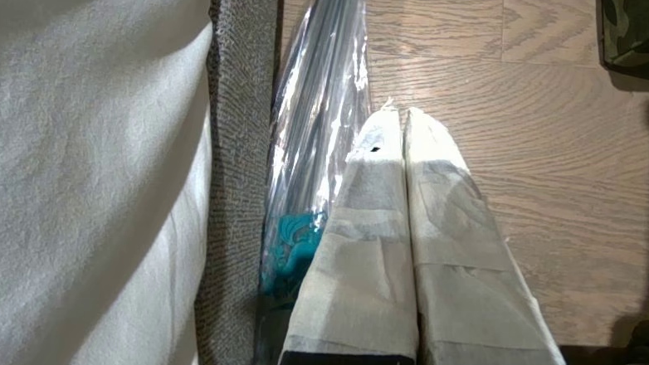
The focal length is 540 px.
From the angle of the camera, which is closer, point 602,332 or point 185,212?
point 185,212

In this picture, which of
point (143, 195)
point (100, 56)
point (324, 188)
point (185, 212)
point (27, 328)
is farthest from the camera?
point (324, 188)

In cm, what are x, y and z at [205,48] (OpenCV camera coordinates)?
(-6.2, -7.1, 28.2)

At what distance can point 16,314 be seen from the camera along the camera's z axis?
156 mm

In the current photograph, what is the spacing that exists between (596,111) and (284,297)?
42.0 cm

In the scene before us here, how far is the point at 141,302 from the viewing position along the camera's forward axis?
224 mm

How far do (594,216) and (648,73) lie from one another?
0.179 meters

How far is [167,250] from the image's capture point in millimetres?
247

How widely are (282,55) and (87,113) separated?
0.480m

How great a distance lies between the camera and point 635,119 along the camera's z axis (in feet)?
2.021

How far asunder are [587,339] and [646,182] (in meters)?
0.196

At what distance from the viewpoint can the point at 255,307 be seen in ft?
1.631

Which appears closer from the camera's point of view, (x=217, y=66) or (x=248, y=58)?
(x=217, y=66)

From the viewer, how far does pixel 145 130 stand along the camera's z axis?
0.218 meters

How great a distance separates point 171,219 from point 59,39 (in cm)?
11.2

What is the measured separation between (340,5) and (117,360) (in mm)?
514

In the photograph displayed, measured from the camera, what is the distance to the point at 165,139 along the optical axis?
9.18 inches

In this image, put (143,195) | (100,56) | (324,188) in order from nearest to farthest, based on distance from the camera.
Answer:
(100,56) → (143,195) → (324,188)

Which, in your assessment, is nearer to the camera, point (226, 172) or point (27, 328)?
point (27, 328)

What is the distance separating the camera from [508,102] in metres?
0.625

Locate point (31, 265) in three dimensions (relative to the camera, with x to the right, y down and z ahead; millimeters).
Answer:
(-84, 24, 160)

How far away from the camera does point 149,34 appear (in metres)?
0.222

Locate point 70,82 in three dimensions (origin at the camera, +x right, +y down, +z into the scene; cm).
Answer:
(-8.0, -3.2, 17.1)
